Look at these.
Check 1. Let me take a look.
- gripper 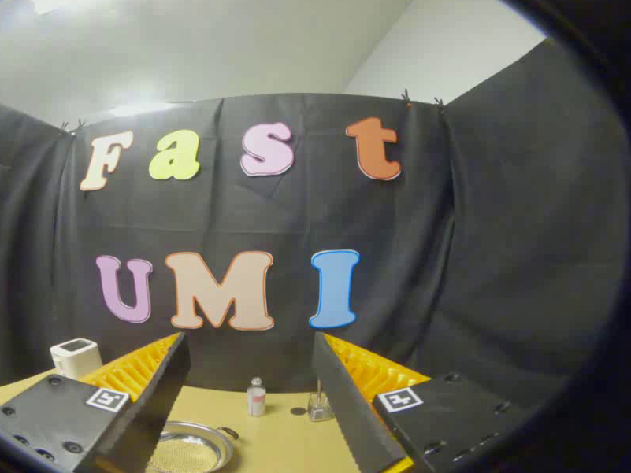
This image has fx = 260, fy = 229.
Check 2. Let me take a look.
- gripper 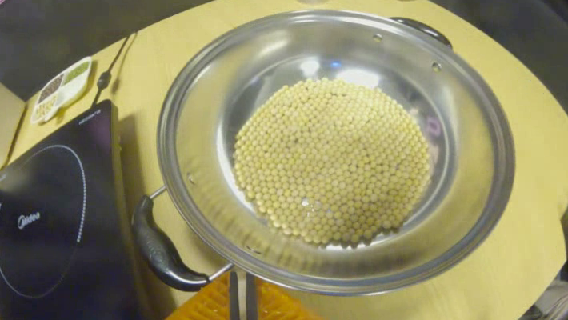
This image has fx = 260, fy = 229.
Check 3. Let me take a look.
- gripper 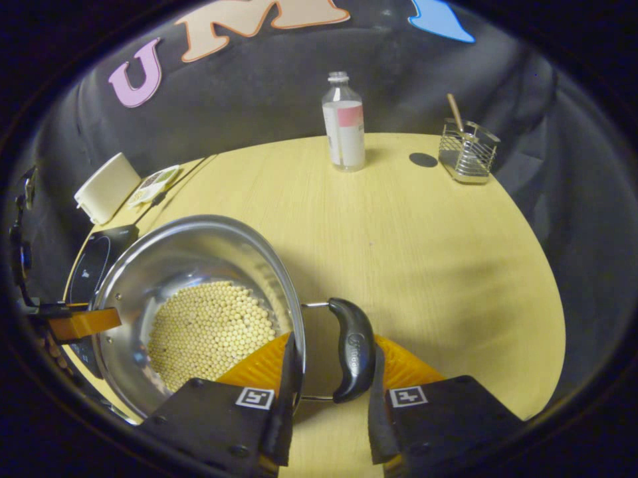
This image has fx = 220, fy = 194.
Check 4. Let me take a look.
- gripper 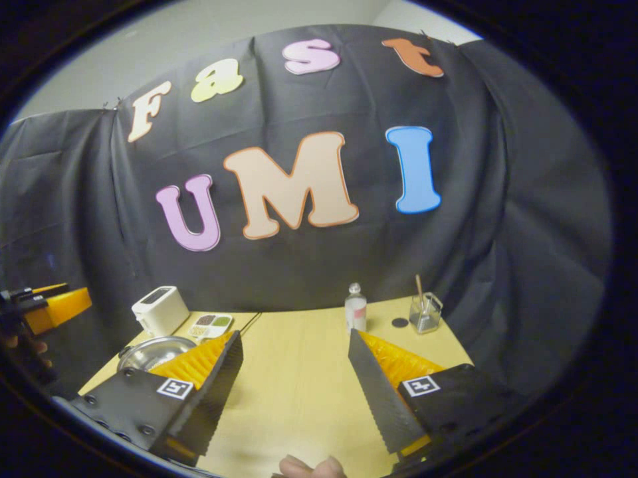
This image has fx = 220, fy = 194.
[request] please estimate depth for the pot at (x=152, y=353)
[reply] 40.3cm
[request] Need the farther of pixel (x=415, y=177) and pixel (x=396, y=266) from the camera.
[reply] pixel (x=396, y=266)
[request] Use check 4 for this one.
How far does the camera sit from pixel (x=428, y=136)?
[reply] 53.3cm
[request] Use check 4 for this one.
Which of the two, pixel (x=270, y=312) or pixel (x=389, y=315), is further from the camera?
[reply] pixel (x=270, y=312)
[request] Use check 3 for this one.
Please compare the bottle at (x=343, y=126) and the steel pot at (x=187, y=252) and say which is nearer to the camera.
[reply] the steel pot
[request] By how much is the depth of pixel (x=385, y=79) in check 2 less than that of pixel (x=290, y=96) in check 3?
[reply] 11.7cm
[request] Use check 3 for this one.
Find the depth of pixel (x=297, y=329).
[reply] 11.7cm
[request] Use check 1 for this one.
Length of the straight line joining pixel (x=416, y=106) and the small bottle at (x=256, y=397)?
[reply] 135.2cm
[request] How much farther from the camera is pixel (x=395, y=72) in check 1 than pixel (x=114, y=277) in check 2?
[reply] 96.4cm
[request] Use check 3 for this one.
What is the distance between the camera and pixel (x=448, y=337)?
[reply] 15.7cm
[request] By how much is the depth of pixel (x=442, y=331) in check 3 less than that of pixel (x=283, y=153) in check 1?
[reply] 67.3cm
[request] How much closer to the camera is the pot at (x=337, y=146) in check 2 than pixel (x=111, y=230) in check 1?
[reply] 49.4cm
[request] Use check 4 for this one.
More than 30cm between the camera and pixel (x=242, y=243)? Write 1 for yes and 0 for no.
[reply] 1
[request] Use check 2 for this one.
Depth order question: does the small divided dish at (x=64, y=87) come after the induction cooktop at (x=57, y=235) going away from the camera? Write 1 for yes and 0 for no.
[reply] 1
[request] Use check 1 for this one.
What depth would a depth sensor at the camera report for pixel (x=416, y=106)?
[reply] 89.0cm
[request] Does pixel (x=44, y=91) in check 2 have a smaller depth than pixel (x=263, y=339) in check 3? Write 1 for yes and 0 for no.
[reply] 0
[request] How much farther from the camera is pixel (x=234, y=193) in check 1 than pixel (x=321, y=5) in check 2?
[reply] 40.4cm
